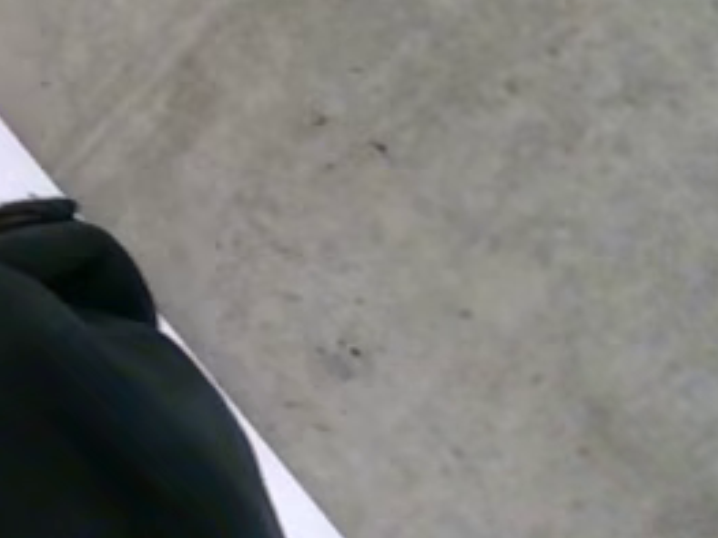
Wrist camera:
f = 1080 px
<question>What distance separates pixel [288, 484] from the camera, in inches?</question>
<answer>around 24.7 inches</answer>
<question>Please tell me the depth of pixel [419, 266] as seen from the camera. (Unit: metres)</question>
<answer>around 0.618 metres</answer>
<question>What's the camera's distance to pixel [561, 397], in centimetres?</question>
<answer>around 60.1 centimetres</answer>
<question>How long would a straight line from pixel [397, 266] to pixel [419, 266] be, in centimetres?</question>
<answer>around 1.2 centimetres</answer>
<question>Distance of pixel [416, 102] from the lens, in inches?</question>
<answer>around 24.2 inches</answer>
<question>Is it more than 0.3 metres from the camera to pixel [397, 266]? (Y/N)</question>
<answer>Y</answer>
